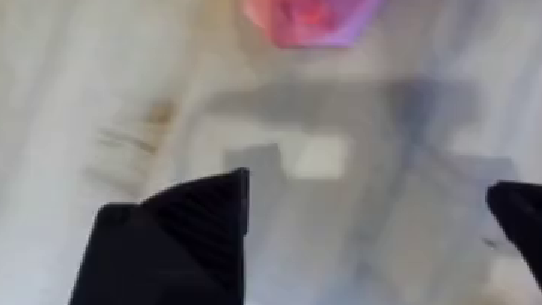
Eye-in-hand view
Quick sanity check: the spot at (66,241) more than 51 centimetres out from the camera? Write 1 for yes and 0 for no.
0
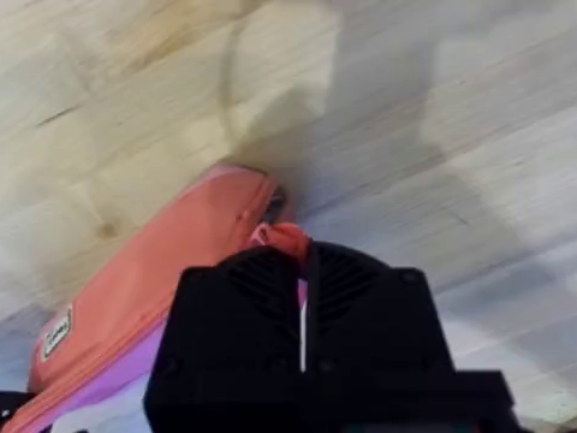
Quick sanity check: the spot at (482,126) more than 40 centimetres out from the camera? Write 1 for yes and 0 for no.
0
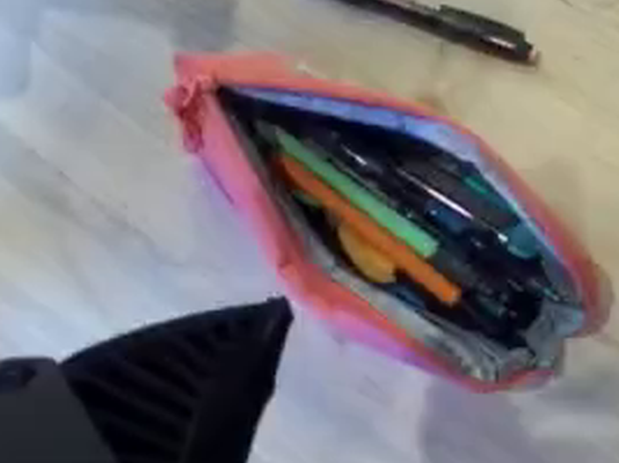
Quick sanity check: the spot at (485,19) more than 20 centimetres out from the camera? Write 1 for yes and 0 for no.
1
